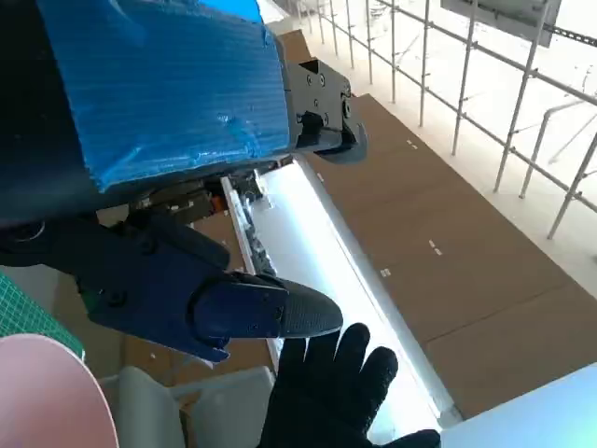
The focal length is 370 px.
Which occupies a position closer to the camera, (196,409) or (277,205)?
(196,409)

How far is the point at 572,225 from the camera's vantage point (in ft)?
8.344

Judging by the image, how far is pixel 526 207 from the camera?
108.53 inches

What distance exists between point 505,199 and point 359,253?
4.153 feet

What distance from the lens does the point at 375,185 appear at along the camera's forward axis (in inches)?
117.05

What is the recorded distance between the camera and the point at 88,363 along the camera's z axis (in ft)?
5.664

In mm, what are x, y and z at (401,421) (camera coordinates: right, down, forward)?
(557, 1043, 1941)

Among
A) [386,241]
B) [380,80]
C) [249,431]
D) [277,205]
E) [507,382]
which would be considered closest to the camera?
[249,431]

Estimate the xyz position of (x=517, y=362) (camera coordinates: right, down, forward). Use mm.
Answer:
(1156, 717, 1905)

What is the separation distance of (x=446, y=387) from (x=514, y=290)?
0.735 metres

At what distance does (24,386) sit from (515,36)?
11.959 feet

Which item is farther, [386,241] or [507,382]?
[386,241]

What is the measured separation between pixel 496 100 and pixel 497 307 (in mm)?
1980

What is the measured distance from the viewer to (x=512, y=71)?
9.882 feet

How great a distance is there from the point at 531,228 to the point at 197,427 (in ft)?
8.313

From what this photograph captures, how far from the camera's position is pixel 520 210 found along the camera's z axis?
2750 millimetres

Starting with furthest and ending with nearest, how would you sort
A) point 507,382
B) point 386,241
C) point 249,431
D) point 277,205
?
point 277,205 → point 386,241 → point 507,382 → point 249,431

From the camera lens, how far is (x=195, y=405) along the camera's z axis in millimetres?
1609

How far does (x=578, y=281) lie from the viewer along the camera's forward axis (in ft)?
7.546

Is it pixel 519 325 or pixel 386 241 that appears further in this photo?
pixel 386 241

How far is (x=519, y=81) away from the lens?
297.7 cm

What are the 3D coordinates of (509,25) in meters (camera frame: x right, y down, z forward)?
(1.674, -1.581, 2.854)

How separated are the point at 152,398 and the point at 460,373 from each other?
1.527 meters
